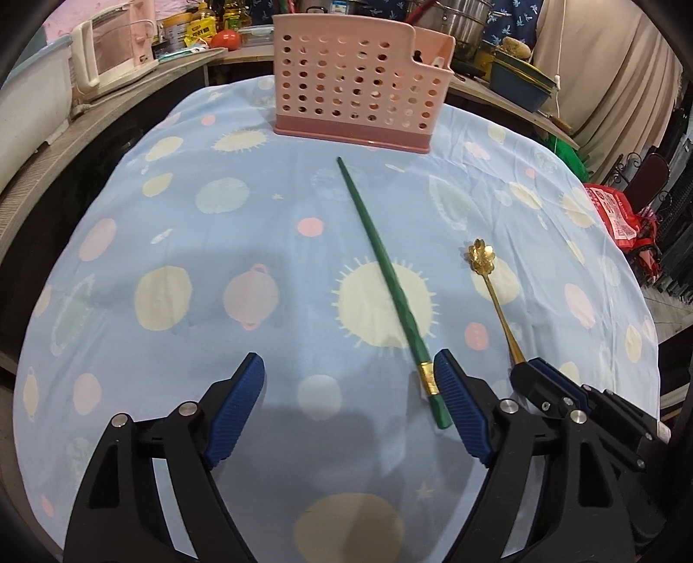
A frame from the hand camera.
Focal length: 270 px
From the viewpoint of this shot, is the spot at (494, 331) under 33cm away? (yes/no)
Yes

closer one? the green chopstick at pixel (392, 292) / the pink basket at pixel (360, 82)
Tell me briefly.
The green chopstick is closer to the camera.

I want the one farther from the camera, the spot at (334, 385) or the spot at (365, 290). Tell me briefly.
The more distant is the spot at (365, 290).

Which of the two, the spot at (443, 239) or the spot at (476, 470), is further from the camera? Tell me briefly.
The spot at (443, 239) sits farther back.

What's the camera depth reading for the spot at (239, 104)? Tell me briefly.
Estimated at 30.5cm.

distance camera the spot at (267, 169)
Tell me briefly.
Looks like 22.5cm.

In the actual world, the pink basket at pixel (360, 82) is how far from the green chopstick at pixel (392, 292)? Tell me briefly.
Approximately 21.2cm.

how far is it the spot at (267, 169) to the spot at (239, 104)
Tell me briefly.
That's roughly 19.3cm.

